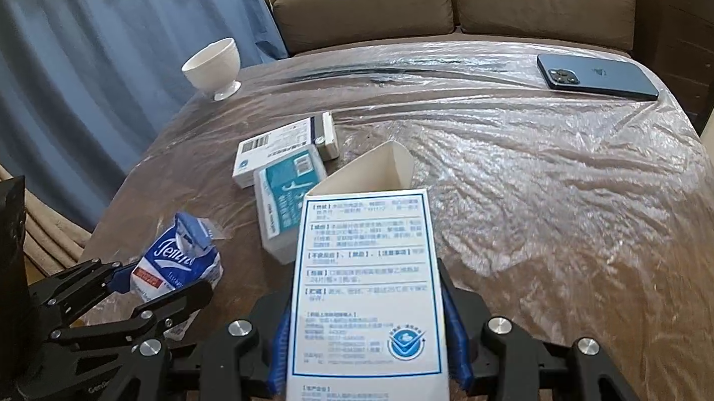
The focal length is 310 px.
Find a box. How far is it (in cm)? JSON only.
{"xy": [366, 352], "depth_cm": 7.3}
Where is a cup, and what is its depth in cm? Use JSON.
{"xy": [213, 70], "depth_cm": 35.2}
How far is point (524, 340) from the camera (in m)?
0.068
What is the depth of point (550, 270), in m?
0.153
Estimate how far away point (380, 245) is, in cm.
9.3
